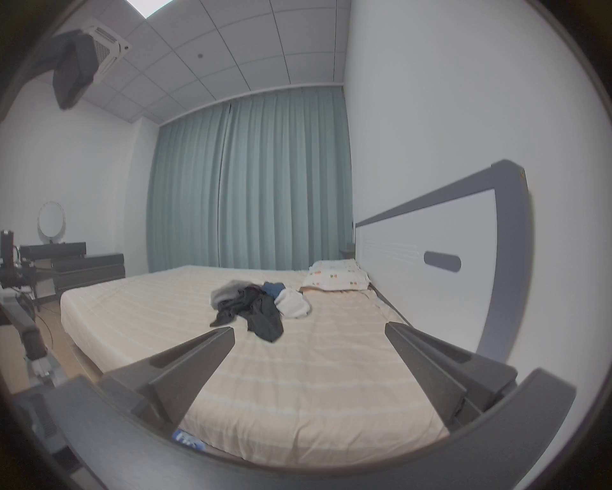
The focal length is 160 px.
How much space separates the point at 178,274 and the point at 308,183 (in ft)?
5.547

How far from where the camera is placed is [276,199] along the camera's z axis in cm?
194.0

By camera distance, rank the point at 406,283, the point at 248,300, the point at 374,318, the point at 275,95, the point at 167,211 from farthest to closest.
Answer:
1. the point at 167,211
2. the point at 275,95
3. the point at 248,300
4. the point at 374,318
5. the point at 406,283

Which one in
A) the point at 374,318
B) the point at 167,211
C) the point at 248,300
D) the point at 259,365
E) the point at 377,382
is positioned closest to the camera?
the point at 377,382

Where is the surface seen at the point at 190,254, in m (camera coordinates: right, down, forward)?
(-1.669, 0.134, 2.094)

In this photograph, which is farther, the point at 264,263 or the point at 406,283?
the point at 264,263

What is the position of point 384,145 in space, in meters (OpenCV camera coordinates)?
(0.411, -0.515, 0.729)

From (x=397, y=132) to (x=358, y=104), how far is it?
94.1 cm

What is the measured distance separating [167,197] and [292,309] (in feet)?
9.112

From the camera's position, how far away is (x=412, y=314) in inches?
18.89

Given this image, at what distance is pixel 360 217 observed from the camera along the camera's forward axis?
142.5cm

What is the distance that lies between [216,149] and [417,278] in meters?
2.665

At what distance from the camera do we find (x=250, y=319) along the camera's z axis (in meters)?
0.577

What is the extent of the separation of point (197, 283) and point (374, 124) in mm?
1617

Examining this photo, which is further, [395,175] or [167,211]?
[167,211]

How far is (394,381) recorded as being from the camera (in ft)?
0.931

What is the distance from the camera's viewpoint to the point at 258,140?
1.919 metres

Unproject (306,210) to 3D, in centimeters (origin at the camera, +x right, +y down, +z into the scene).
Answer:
(1.3, -40.7, 192.0)

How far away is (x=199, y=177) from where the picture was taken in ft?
6.625

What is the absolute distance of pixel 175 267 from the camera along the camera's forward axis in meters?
2.142

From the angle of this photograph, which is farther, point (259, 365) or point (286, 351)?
point (286, 351)

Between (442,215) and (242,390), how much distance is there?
635 mm

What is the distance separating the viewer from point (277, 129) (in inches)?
74.42
